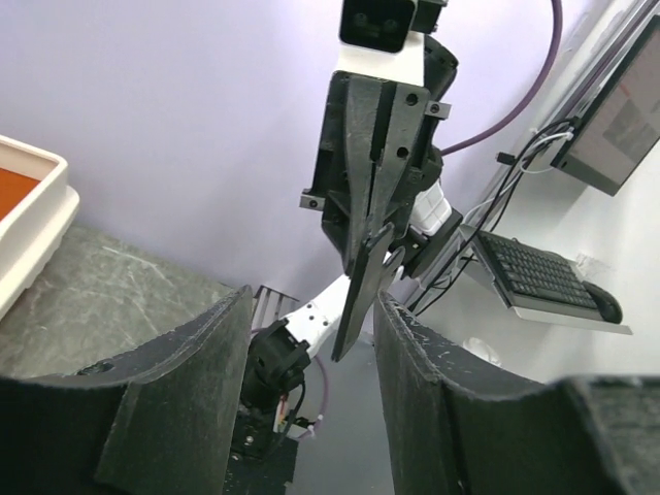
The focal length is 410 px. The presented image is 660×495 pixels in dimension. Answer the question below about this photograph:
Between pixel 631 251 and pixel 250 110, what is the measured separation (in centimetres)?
88.3

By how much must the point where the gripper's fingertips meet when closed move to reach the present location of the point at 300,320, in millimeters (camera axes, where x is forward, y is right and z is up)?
(427, -34, -82)

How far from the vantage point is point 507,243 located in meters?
0.72

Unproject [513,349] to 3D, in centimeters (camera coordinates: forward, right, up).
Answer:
(105.8, 48.6, -26.1)

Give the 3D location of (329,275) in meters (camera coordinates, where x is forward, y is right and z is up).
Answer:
(0.876, 0.002, -0.056)

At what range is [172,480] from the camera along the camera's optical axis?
0.08 meters

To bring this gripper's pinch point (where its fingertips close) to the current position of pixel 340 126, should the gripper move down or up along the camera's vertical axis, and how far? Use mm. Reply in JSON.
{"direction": "up", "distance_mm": 96}

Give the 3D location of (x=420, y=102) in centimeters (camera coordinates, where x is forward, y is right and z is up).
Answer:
(24.2, 5.5, 8.9)

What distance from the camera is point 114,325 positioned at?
631 millimetres

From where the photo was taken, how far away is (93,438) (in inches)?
2.13

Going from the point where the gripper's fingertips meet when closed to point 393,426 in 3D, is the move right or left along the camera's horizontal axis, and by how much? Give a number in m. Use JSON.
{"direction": "right", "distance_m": 0.022}

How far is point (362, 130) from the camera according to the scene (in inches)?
9.44

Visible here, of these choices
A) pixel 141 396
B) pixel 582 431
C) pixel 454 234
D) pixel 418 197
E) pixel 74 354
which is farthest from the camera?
pixel 454 234

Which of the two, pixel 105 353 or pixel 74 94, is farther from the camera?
pixel 74 94

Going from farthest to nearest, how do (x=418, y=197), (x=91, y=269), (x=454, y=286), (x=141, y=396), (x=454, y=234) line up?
(x=454, y=286) → (x=454, y=234) → (x=91, y=269) → (x=418, y=197) → (x=141, y=396)

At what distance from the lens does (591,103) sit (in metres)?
0.54

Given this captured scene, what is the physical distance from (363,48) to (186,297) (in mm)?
619

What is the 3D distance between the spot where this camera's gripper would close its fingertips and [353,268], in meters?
0.05

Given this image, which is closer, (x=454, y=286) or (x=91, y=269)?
(x=91, y=269)

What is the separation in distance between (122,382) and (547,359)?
1214 mm

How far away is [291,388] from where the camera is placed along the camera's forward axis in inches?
22.27

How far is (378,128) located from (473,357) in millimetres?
184

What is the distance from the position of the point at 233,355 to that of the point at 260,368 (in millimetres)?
467

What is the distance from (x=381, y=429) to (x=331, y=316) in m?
0.28

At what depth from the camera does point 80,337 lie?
1.926ft

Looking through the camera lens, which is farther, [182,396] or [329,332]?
[329,332]

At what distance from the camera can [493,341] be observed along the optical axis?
3.437 ft
